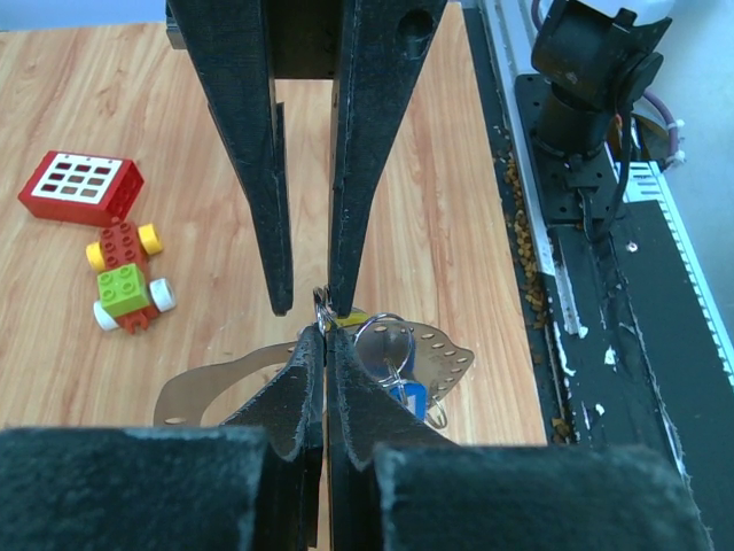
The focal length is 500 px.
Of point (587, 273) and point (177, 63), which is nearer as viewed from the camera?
point (587, 273)

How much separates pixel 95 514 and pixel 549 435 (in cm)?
39.0

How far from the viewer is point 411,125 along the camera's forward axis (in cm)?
53.1

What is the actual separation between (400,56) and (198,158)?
17.77 inches

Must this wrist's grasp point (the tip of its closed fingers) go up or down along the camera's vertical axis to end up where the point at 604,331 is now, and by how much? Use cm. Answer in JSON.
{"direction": "down", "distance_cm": 2.5}

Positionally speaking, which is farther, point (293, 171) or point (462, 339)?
point (293, 171)

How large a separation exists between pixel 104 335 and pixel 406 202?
0.296 m

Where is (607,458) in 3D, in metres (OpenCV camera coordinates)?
(0.016, 0.013, 0.035)

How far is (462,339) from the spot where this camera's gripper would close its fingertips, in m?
0.271

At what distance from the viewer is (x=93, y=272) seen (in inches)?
17.36

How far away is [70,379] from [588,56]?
48.3 cm

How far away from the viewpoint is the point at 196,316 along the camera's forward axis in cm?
41.6

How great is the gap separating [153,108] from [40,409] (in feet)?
1.151

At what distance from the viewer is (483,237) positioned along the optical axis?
45.4cm

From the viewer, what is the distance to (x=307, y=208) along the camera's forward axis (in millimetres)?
475

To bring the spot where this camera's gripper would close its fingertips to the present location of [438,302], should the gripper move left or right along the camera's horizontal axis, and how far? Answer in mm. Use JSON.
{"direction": "right", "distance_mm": 71}

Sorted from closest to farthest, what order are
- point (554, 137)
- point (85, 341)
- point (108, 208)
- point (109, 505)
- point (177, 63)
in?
point (109, 505) → point (85, 341) → point (108, 208) → point (554, 137) → point (177, 63)

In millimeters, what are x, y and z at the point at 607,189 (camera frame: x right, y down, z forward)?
(218, -78, 468)

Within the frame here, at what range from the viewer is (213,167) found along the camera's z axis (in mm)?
506

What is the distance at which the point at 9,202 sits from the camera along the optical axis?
19.13 inches

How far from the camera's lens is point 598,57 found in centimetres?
38.6

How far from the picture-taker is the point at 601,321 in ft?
1.345

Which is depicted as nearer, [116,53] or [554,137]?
[554,137]

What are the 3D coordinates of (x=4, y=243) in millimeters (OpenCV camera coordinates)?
(-357, -31, 459)

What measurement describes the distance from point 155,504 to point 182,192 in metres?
0.500

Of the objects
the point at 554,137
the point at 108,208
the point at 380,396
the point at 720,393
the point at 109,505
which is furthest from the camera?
the point at 554,137

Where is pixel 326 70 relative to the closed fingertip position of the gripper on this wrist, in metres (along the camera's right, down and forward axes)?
(0.000, -0.082, 0.004)
